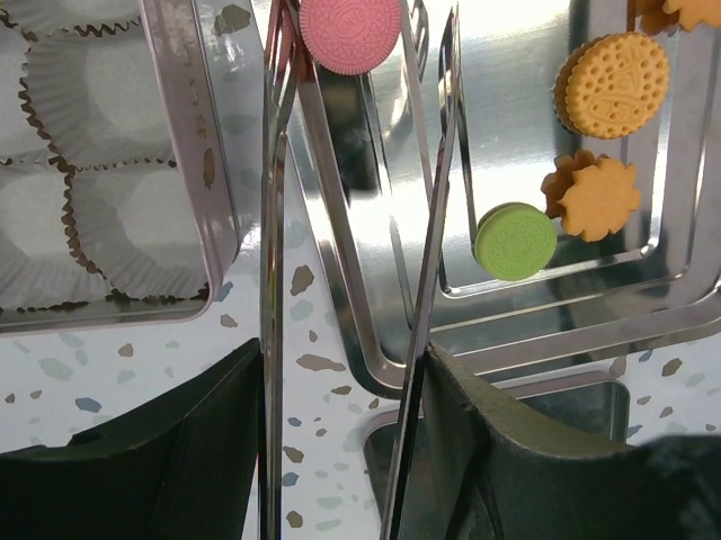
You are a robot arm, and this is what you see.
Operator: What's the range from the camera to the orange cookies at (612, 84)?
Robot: Its depth is about 20.7 cm.
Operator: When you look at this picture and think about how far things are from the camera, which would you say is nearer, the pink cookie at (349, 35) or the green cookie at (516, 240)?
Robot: The pink cookie is nearer the lens.
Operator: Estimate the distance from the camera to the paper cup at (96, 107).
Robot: I'd say 20.2 cm.
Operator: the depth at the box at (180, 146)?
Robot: 16.8 cm from the camera.
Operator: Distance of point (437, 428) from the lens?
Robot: Around 11.4 cm.
